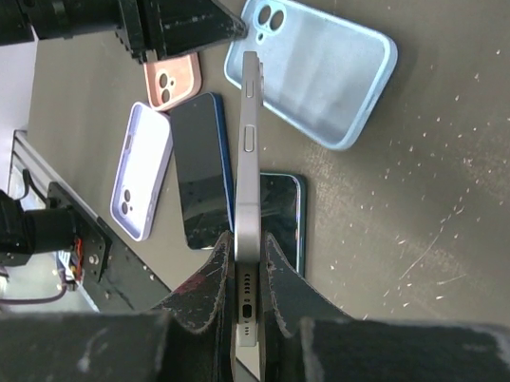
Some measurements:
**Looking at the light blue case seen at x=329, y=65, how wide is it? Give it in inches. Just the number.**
3.1

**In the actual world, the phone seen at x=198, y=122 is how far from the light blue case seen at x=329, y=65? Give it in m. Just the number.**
0.143

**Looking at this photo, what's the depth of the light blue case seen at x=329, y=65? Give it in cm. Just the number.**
26.4

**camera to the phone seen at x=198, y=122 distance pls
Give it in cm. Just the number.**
35.5

